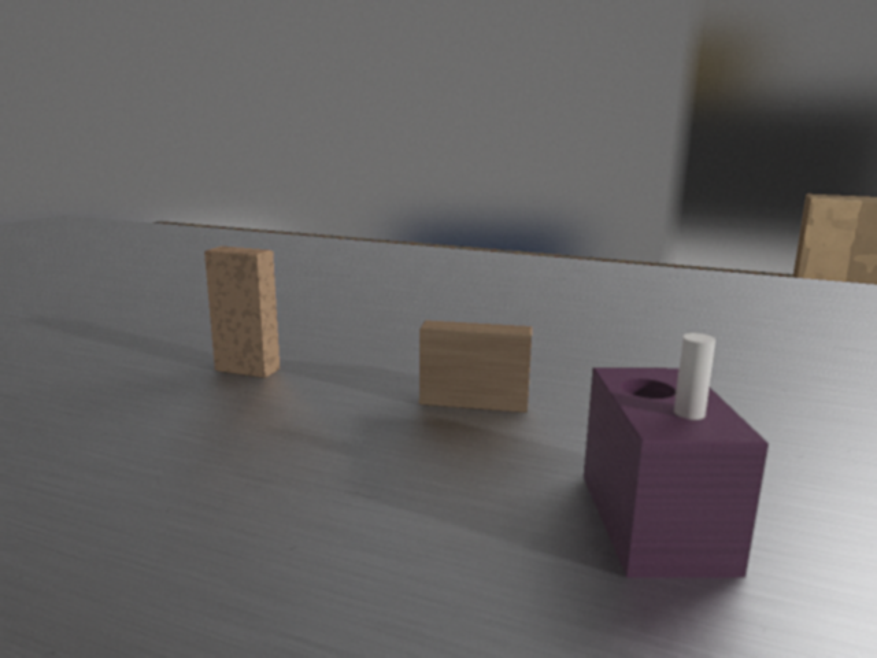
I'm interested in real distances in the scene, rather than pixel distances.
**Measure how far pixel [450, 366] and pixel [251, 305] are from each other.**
116 millimeters

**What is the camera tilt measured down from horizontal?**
17 degrees

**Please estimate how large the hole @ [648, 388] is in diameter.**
19 millimeters

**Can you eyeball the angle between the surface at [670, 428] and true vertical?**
90 degrees

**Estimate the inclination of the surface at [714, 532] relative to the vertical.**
0 degrees

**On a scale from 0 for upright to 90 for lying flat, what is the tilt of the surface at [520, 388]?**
0 degrees

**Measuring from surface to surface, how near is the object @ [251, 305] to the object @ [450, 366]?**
91 millimeters

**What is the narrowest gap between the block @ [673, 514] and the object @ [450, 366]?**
65 millimeters

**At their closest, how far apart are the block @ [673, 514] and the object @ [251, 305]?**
188 millimeters

